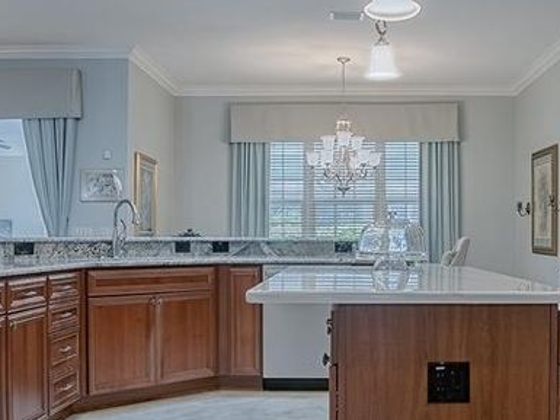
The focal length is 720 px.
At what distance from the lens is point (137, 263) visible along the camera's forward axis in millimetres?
4645

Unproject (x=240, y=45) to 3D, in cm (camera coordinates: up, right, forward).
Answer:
(154, -34, 697)

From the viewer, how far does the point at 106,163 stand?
7062 millimetres

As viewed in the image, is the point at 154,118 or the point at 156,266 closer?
the point at 156,266

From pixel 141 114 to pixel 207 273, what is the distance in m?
3.04

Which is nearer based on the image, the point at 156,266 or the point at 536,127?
the point at 156,266

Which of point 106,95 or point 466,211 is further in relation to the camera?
point 466,211

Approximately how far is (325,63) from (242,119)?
1543mm

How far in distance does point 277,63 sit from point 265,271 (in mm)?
3196

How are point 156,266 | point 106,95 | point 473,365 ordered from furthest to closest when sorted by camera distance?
point 106,95
point 156,266
point 473,365

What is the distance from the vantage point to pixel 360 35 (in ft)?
21.3

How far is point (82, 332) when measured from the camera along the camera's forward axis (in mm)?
4405

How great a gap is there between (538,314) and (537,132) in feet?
19.5

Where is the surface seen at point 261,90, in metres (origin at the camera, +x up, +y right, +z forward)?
(1.41, -0.19, 8.77)

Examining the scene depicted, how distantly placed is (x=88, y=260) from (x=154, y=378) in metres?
0.86

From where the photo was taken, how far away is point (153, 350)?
15.4 feet

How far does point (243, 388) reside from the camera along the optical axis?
4.95 metres

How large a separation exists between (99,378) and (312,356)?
1.37 metres

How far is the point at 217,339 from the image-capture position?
4997 millimetres

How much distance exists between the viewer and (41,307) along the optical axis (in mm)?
3884

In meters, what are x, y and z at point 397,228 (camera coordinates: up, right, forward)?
(-0.08, 0.48, 2.83)

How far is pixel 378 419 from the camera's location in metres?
1.94

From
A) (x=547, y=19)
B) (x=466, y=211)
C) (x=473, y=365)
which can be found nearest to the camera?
(x=473, y=365)
